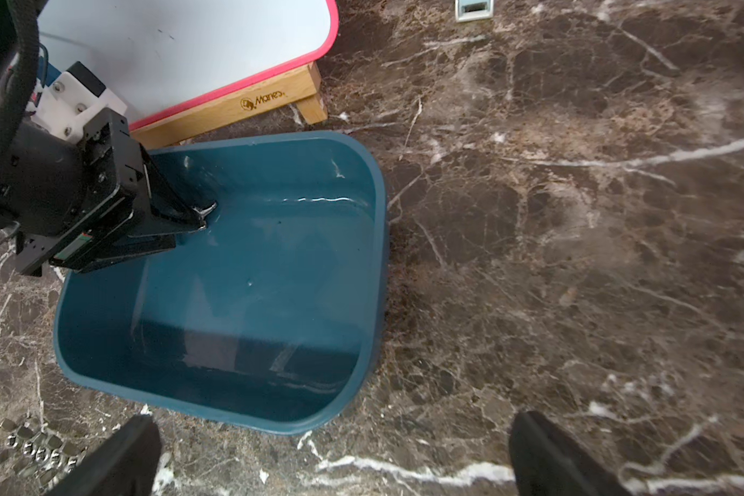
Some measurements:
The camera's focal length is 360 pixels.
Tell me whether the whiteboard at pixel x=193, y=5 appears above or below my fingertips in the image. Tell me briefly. In the image, the whiteboard at pixel x=193, y=5 is above the fingertips.
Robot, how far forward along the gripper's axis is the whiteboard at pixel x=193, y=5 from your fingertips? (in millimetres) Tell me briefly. 236 millimetres.
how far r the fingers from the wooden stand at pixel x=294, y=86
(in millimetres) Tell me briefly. 233 millimetres, roughly.
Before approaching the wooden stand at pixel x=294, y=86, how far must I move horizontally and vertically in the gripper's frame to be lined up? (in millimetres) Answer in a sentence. The gripper should go 27 millimetres to the left and 57 millimetres up.
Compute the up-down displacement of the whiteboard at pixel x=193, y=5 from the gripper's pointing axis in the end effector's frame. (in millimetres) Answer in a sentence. I'd say 107 millimetres up.
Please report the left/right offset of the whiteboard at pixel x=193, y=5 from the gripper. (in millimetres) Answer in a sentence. I'd say 99 millimetres to the left.
